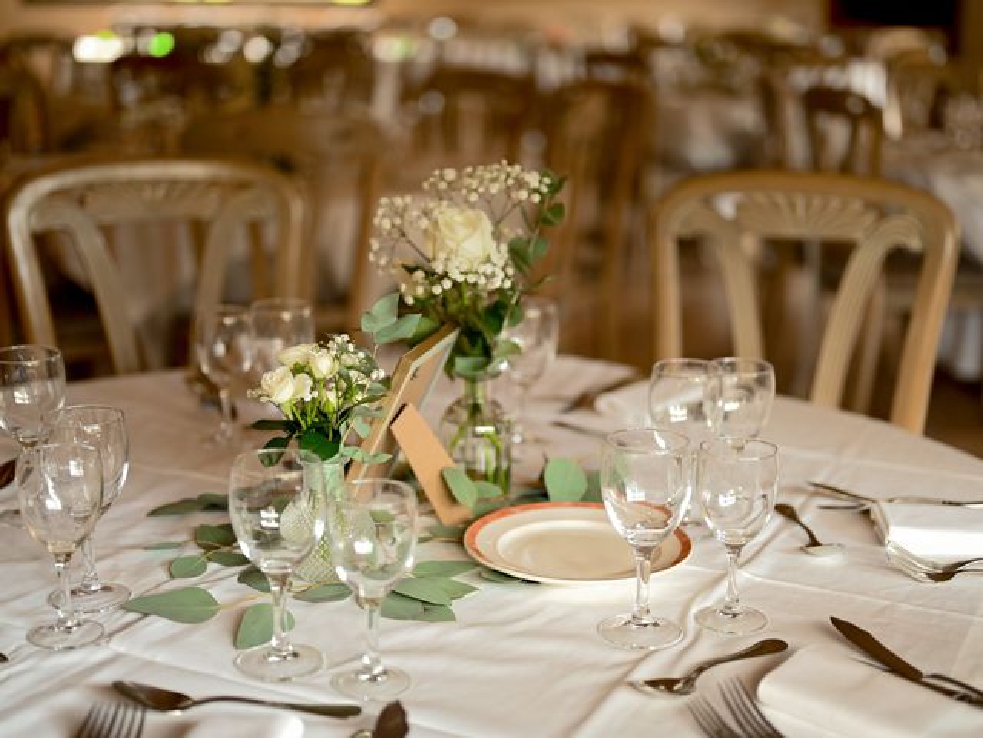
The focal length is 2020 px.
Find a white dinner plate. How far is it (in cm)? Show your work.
Position in the image: (562, 545)
Edges: (464, 535), (688, 555)
Size in the image = sqrt((688 - 464)^2 + (555 - 535)^2) = 225 px
Real size ≈ 18.8 cm
Depth = focal length * real size / size in the image = 2020 * 18.8 / 225 = 168.8 cm
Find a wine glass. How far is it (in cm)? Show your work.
Position in the image: (278, 541)
Edges: (275, 449), (281, 680)
Size in the image = sqrt((281 - 275)^2 + (680 - 449)^2) = 231 px
Real size ≈ 16.7 cm
Depth = focal length * real size / size in the image = 2020 * 16.7 / 231 = 146.0 cm
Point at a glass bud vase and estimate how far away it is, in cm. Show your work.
Position in the image: (479, 434)
Edges: (464, 378), (503, 494)
Size in the image = sqrt((503 - 464)^2 + (494 - 378)^2) = 122 px
Real size ≈ 11.0 cm
Depth = focal length * real size / size in the image = 2020 * 11.0 / 122 = 182.1 cm
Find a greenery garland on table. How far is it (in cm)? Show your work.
Position in the image: (400, 601)
Edges: (123, 606), (598, 495)
Size in the image = sqrt((598 - 123)^2 + (606 - 495)^2) = 488 px
Real size ≈ 38.4 cm
Depth = focal length * real size / size in the image = 2020 * 38.4 / 488 = 159.0 cm
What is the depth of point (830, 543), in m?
1.713
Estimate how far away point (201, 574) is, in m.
1.639
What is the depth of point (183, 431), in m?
2.050
